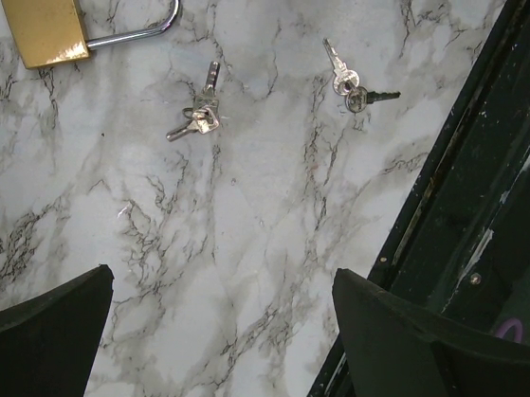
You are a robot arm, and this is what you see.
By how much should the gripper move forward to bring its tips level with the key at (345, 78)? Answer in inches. 7.7
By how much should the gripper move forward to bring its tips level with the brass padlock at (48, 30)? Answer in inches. 7.0
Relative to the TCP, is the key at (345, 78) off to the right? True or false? True.
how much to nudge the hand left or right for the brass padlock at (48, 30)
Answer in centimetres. 11.9 to the left
